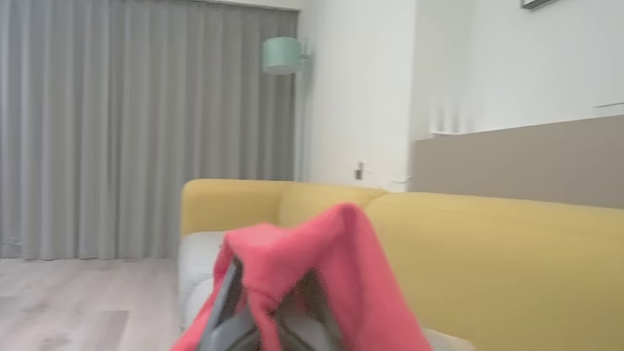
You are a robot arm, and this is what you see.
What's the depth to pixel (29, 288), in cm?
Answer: 241.4 cm
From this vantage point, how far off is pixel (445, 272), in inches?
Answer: 44.8 in
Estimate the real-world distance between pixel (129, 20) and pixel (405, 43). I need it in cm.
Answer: 238.6 cm
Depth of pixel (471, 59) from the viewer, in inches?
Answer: 81.1 in
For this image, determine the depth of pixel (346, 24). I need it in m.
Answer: 2.784 m
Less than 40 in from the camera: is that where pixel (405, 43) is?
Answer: no
